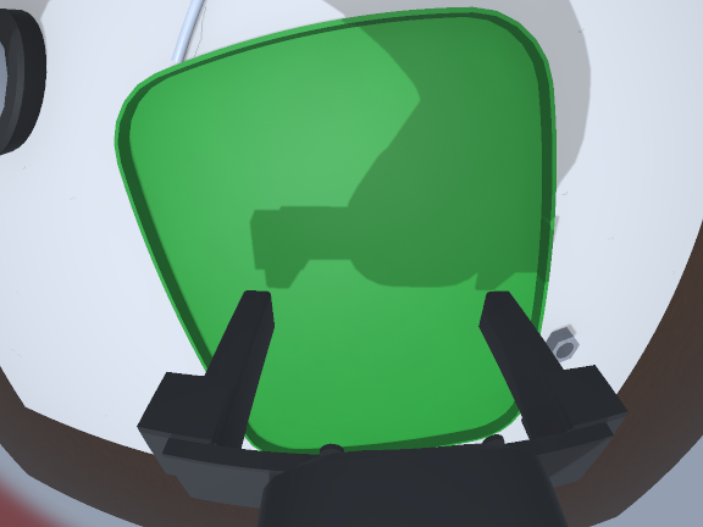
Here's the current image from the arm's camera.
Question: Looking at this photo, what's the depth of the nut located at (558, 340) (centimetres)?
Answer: 18.0 cm.

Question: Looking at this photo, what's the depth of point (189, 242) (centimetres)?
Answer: 15.8 cm.

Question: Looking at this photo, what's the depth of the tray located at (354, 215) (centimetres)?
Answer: 15.3 cm.

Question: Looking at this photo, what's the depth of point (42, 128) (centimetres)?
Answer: 12.9 cm.

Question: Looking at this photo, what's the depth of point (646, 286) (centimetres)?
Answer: 17.5 cm.

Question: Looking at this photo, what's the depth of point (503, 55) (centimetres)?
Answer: 11.8 cm.

